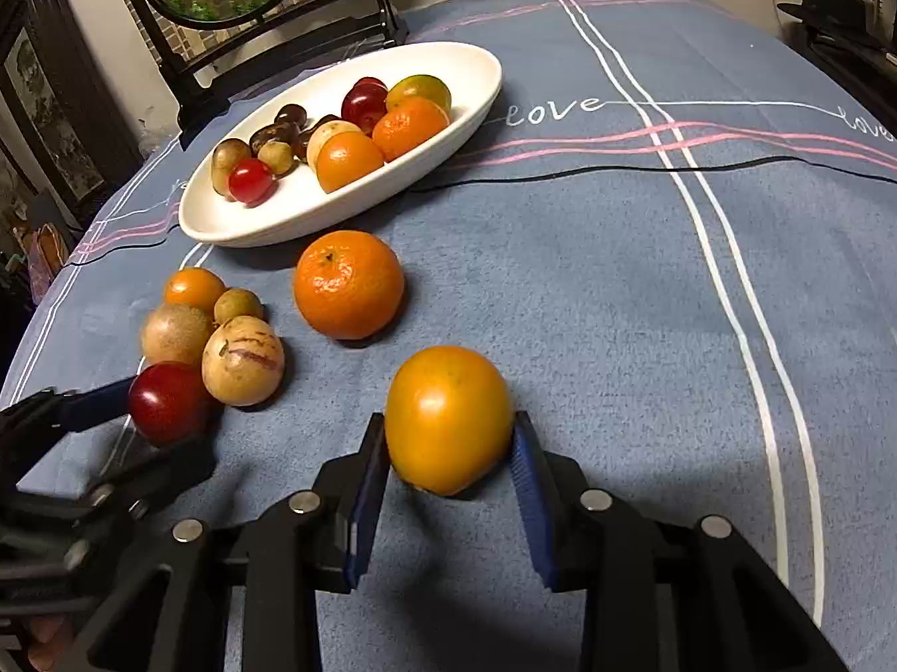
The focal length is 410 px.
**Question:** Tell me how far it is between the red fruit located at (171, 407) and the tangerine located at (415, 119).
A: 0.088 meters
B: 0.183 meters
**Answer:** B: 0.183 meters

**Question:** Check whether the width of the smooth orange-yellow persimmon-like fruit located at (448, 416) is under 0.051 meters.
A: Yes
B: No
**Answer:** A: Yes

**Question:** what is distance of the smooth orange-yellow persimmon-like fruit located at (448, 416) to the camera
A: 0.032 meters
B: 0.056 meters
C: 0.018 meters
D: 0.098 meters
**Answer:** D: 0.098 meters

